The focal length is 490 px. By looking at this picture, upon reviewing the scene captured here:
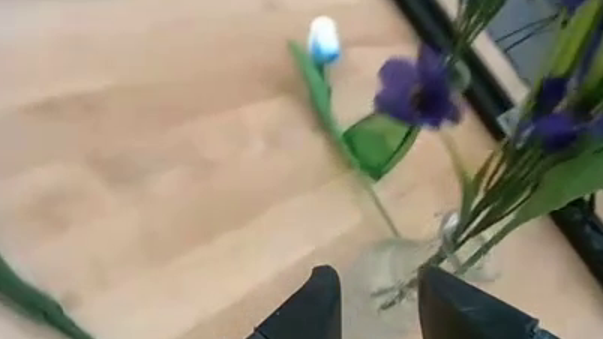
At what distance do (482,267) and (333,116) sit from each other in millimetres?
225

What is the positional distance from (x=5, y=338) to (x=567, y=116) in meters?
0.307

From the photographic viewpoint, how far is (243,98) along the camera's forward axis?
1.495 ft

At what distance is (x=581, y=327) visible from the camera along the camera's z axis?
0.537 metres

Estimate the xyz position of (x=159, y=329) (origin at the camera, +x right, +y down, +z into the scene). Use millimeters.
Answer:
(-92, 105, 316)

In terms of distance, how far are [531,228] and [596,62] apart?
1.519 ft

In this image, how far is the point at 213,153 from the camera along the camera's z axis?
1.338 feet

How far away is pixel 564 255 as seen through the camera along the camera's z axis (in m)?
0.593

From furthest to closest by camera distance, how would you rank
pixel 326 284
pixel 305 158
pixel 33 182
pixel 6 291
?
1. pixel 305 158
2. pixel 33 182
3. pixel 6 291
4. pixel 326 284

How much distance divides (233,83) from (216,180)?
0.355 feet

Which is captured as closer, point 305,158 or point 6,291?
point 6,291

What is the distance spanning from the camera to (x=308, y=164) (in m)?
0.454

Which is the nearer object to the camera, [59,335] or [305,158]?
[59,335]

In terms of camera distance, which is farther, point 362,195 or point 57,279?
point 362,195

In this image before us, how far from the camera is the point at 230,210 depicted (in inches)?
15.27

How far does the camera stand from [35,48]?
1.237 feet

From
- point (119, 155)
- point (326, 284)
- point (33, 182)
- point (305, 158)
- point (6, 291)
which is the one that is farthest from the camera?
point (305, 158)

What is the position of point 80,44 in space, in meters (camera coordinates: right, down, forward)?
(-0.172, -0.097, 0.398)

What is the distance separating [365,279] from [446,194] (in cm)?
17.1

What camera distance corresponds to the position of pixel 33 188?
324 millimetres

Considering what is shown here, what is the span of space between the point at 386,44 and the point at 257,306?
1.305 feet

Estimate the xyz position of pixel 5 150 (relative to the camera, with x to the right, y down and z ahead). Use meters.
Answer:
(-0.192, -0.011, 0.328)

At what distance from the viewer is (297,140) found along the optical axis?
463mm
